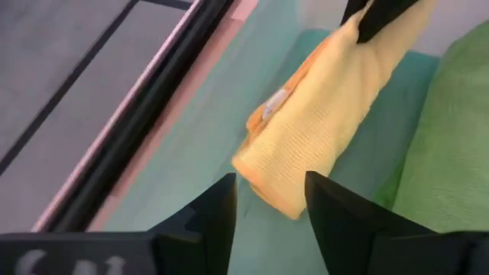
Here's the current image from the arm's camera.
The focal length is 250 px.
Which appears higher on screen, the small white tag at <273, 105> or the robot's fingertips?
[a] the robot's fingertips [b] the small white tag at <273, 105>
b
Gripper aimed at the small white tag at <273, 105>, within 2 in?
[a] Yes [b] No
a
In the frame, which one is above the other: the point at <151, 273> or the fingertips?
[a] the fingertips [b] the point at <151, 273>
a
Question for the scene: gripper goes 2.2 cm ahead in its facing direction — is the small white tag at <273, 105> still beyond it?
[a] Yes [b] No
a
